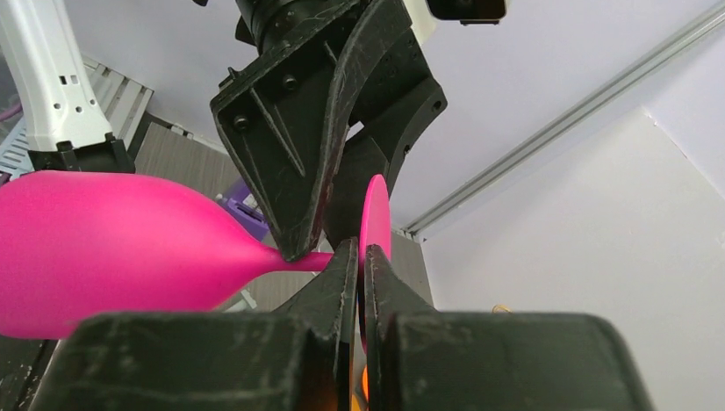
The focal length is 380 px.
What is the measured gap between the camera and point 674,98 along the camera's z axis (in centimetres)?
70.2

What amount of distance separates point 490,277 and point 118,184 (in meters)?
0.829

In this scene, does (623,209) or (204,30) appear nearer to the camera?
(204,30)

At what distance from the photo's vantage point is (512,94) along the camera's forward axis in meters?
0.788

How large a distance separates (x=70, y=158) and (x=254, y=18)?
0.291 meters

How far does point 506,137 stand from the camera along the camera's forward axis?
878mm

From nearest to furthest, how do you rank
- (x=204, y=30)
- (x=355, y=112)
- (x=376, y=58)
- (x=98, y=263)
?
(x=98, y=263)
(x=376, y=58)
(x=355, y=112)
(x=204, y=30)

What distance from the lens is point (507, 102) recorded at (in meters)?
0.803

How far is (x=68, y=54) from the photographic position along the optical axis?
383 mm

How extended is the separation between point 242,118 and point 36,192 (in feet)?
0.294

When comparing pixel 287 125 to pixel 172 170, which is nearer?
pixel 287 125

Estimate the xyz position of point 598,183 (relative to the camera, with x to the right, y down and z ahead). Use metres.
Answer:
(0.476, -0.045, 0.754)

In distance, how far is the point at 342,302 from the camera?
0.283ft

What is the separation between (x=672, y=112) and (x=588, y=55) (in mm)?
187

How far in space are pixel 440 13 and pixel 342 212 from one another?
12.4 cm

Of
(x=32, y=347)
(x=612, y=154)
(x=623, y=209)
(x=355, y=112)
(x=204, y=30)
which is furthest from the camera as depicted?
(x=612, y=154)

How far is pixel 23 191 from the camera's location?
160 mm

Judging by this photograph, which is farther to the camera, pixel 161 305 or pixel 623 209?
pixel 623 209

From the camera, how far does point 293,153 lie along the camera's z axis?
169mm

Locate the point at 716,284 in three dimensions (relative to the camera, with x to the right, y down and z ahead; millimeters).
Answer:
(543, 121, 568)

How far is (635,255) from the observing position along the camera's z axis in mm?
662

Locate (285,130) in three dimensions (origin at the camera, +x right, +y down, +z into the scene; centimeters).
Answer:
(-3.5, -3.4, 17.5)

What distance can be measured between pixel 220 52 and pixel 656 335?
87.2 centimetres
